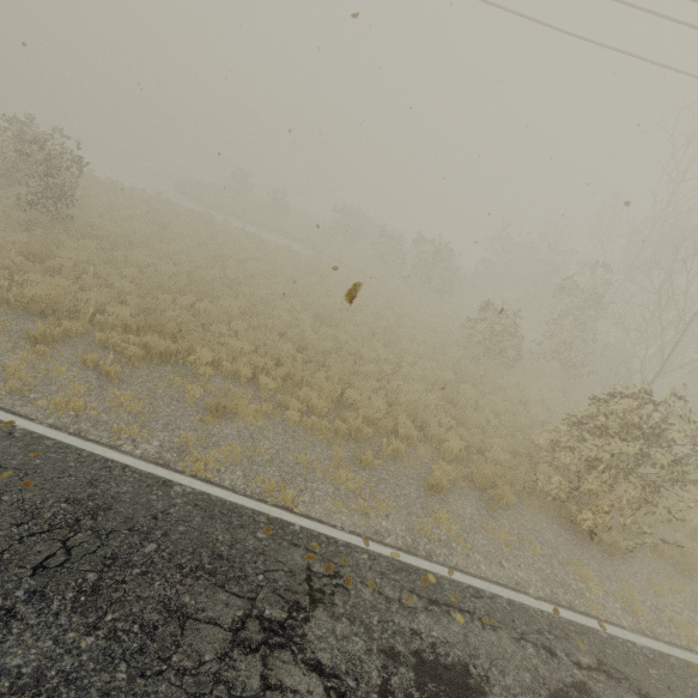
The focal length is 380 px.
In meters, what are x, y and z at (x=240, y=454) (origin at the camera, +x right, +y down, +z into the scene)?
(-1.95, 1.90, 6.86)

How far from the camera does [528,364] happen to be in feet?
60.0

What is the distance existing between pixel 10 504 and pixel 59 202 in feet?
42.8

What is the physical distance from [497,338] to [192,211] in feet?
60.2

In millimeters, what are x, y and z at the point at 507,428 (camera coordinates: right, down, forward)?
(4677, 2343, 11170)

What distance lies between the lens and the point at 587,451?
11310mm

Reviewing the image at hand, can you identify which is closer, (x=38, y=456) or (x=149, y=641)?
(x=149, y=641)

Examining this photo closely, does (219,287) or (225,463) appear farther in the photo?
(219,287)

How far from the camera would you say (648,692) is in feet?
16.4

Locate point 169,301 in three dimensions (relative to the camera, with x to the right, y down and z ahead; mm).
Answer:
(-5001, -1323, 10823)

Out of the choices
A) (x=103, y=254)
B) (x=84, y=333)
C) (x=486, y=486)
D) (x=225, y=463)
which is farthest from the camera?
(x=103, y=254)

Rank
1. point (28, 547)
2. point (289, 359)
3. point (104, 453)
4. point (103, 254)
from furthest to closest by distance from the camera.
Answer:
point (103, 254) > point (289, 359) > point (104, 453) > point (28, 547)

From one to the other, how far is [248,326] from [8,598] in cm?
853

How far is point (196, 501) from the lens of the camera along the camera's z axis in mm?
5521

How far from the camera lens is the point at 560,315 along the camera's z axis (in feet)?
57.2

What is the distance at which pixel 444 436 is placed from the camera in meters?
9.50

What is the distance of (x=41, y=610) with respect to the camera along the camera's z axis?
12.3ft

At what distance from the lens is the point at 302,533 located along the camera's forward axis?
5.59 m

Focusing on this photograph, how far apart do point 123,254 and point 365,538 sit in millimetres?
12474

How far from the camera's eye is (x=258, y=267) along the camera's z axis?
17.1m

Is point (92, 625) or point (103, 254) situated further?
point (103, 254)
